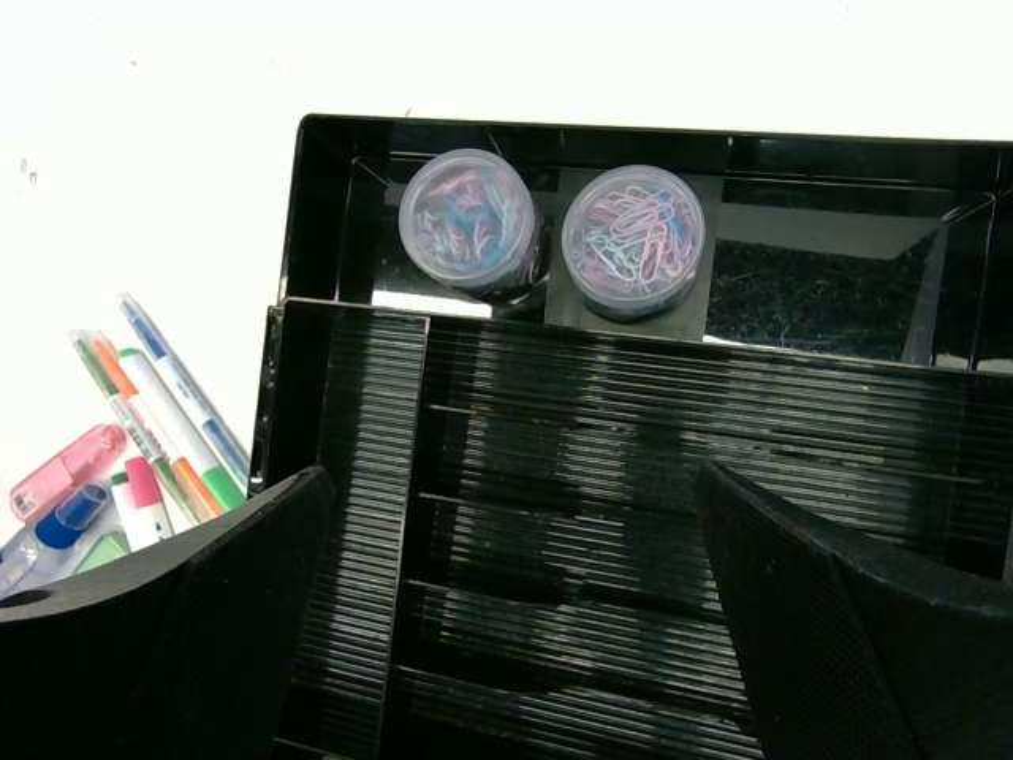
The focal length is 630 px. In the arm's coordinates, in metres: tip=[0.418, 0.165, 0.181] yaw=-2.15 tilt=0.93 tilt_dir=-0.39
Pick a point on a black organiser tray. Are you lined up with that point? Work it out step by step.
Black organiser tray: pixel (515, 602)
Spot straight below the gripper: (594, 435)
Error right in the image ≈ -0.040 m
Error up in the image ≈ -0.086 m
Image right, in the arm's axes = (cos(yaw), sin(yaw)) = (cos(-2.15), sin(-2.15)) = (-0.547, -0.837)
Image up, in the arm's axes = (-sin(yaw), cos(yaw)) = (0.837, -0.547)
Move = error right * image right + error up * image up = -0.040 * (-0.547, -0.837) + (-0.086) * (0.837, -0.547) = (-0.050, 0.081) m
Goal = tip + move = (0.418, 0.165) + (-0.050, 0.081) = (0.368, 0.246) m
Length of the move = sqrt((-0.050)^2 + 0.081^2) = 0.095 m
Lined up (within 0.02 m)? 0.095 >= 0.02, so no
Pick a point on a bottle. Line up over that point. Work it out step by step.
Bottle: pixel (37, 554)
Spot straight below the gripper: (594, 435)
Error right in the image ≈ -0.325 m
Error up in the image ≈ -0.074 m
Image right, in the arm's axes = (cos(yaw), sin(yaw)) = (cos(-2.15), sin(-2.15)) = (-0.547, -0.837)
Image up, in the arm's axes = (-sin(yaw), cos(yaw)) = (0.837, -0.547)
Move = error right * image right + error up * image up = -0.325 * (-0.547, -0.837) + (-0.074) * (0.837, -0.547) = (0.116, 0.313) m
Goal = tip + move = (0.418, 0.165) + (0.116, 0.313) = (0.534, 0.478) m
Length of the move = sqrt(0.116^2 + 0.313^2) = 0.334 m
Lined up before the move (within 0.02 m)? 0.334 >= 0.02, so no
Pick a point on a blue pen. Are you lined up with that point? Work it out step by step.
Blue pen: pixel (170, 368)
Spot straight below the gripper: (594, 435)
Error right in the image ≈ -0.252 m
Error up in the image ≈ 0.036 m
Image right, in the arm's axes = (cos(yaw), sin(yaw)) = (cos(-2.15), sin(-2.15)) = (-0.547, -0.837)
Image up, in the arm's axes = (-sin(yaw), cos(yaw)) = (0.837, -0.547)
Move = error right * image right + error up * image up = -0.252 * (-0.547, -0.837) + 0.036 * (0.837, -0.547) = (0.168, 0.191) m
Goal = tip + move = (0.418, 0.165) + (0.168, 0.191) = (0.586, 0.356) m
Length of the move = sqrt(0.168^2 + 0.191^2) = 0.254 m
Lined up (within 0.02 m)? 0.254 >= 0.02, so no
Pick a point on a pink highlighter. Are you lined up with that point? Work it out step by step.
Pink highlighter: pixel (97, 450)
Spot straight below the gripper: (594, 435)
Error right in the image ≈ -0.298 m
Error up in the image ≈ -0.013 m
Image right, in the arm's axes = (cos(yaw), sin(yaw)) = (cos(-2.15), sin(-2.15)) = (-0.547, -0.837)
Image up, in the arm's axes = (-sin(yaw), cos(yaw)) = (0.837, -0.547)
Move = error right * image right + error up * image up = -0.298 * (-0.547, -0.837) + (-0.013) * (0.837, -0.547) = (0.152, 0.257) m
Goal = tip + move = (0.418, 0.165) + (0.152, 0.257) = (0.570, 0.422) m
Length of the move = sqrt(0.152^2 + 0.257^2) = 0.299 m
Lined up (within 0.02 m)? 0.299 >= 0.02, so no
